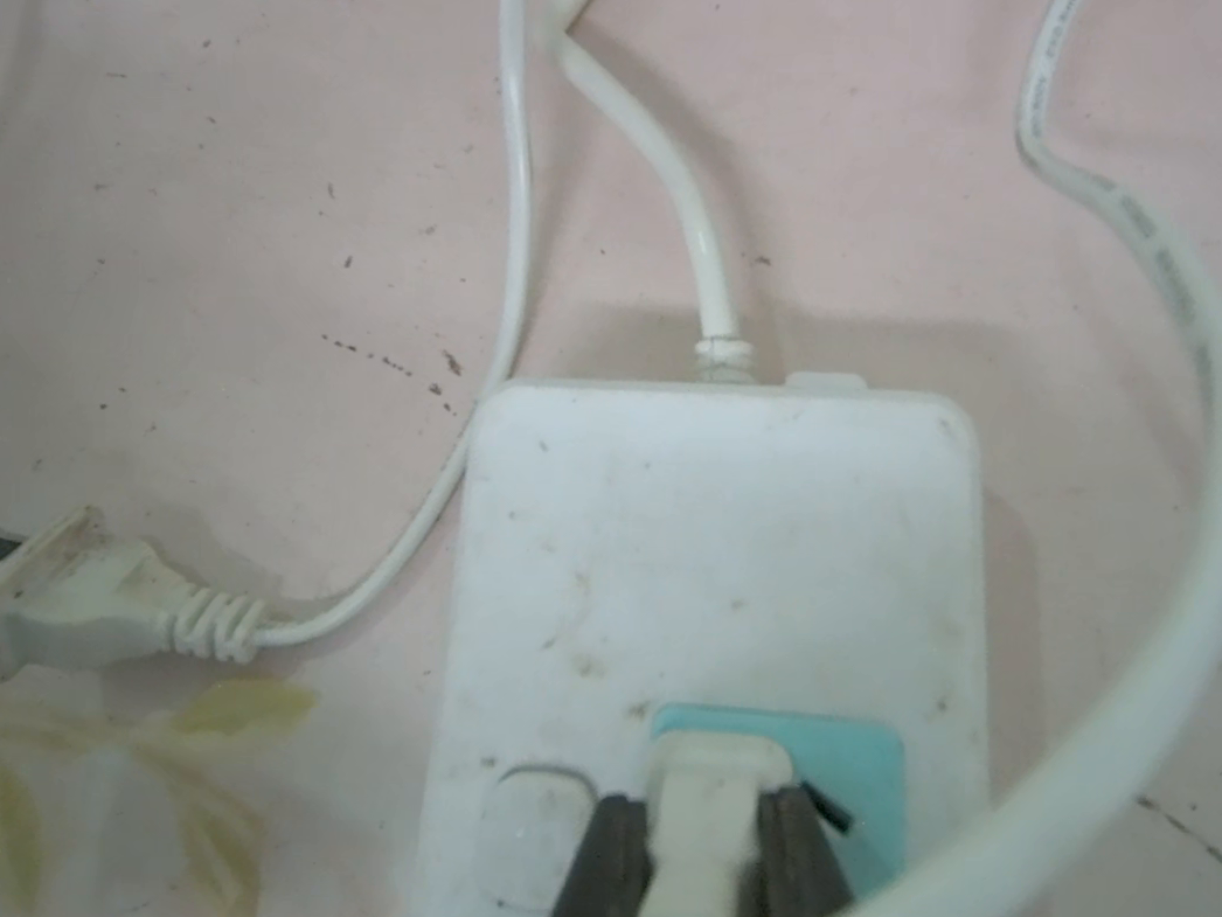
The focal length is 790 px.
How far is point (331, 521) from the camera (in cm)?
15.3
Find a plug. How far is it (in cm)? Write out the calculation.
Position in the image: (76, 601)
Edges: (85, 507), (97, 668)
Apparent size = √((97 - 85)² + (668 - 507)²) = 161 px
Physical size ≈ 2.9 cm
Distance from the camera = focal length · physical size / apparent size = 790 · 2.9 / 161 = 14.2 cm
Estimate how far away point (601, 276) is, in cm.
15.8
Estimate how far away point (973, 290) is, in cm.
14.9
